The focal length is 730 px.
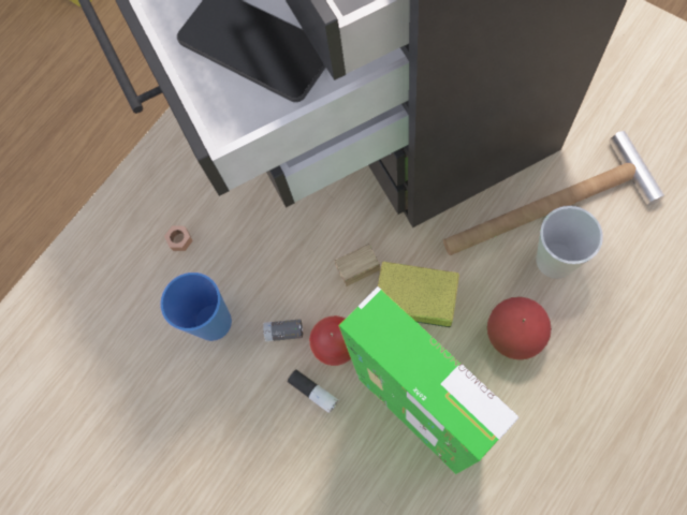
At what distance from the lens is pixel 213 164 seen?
677mm

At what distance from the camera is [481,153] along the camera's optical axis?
919mm

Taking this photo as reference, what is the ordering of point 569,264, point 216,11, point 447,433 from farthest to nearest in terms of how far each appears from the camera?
point 569,264
point 216,11
point 447,433

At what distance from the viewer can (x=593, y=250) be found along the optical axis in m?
0.92

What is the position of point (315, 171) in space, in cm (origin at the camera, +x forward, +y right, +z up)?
(79.2, -3.1, 9.3)

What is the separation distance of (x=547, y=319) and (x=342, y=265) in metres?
0.28

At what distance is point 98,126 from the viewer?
6.464ft

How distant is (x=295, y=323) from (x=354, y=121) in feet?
1.12

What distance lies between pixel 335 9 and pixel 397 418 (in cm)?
55.4

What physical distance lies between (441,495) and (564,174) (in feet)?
1.57

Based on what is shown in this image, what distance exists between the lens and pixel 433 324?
989 mm

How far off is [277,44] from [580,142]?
50.9cm

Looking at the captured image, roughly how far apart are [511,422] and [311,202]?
519 mm

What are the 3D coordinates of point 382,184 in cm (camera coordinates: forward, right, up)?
(102.4, 5.5, 10.3)

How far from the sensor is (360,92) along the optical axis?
695 mm

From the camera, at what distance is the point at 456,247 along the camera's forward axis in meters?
1.00

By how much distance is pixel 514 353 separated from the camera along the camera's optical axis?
91.9 cm

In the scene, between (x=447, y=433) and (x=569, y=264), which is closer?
(x=447, y=433)

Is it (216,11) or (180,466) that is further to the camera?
(180,466)

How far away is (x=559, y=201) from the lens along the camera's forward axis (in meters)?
1.01

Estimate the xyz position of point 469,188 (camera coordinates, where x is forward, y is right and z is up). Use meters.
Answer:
(1.010, 0.175, 0.096)

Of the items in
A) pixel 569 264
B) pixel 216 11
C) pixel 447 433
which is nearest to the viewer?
pixel 447 433
